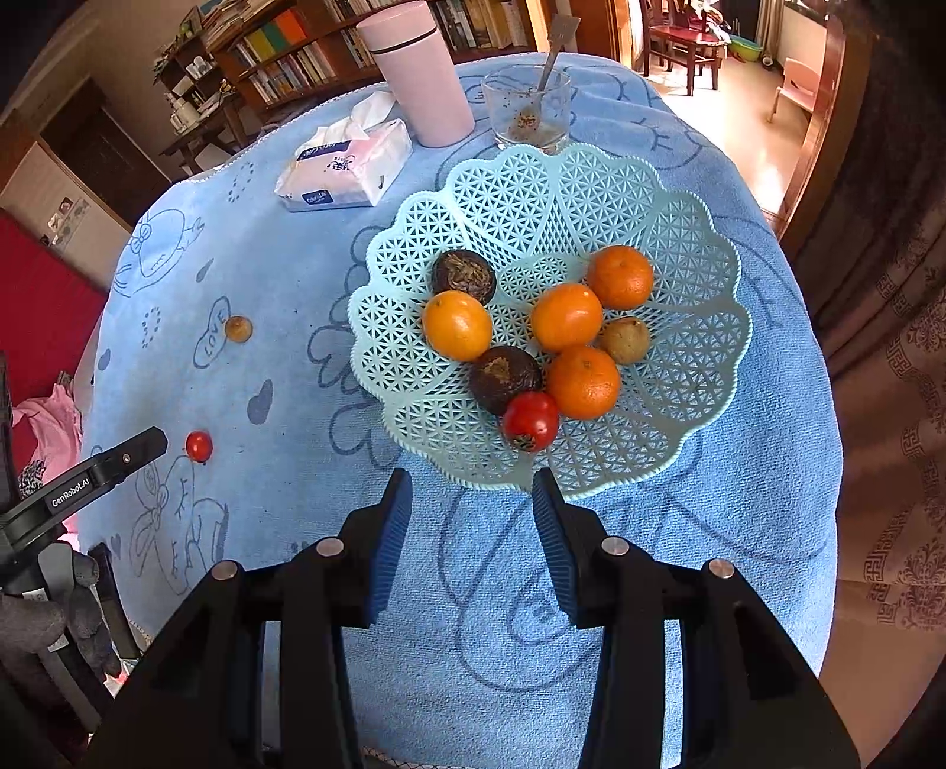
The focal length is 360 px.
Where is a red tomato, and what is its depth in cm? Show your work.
Pixel: (530, 420)
Edges: (516, 447), (547, 394)
Size in the image = sqrt((547 - 516)^2 + (447 - 394)^2) = 61 px
Physical size ≈ 2.9 cm
Depth = focal length * physical size / size in the image = 360 * 2.9 / 61 = 17.1 cm
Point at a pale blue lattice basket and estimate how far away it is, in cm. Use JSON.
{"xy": [679, 249], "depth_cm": 17.8}
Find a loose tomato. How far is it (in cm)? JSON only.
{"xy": [199, 446], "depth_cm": 25.0}
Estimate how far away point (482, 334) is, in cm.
19.8
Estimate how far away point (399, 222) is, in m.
0.214
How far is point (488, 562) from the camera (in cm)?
18.4
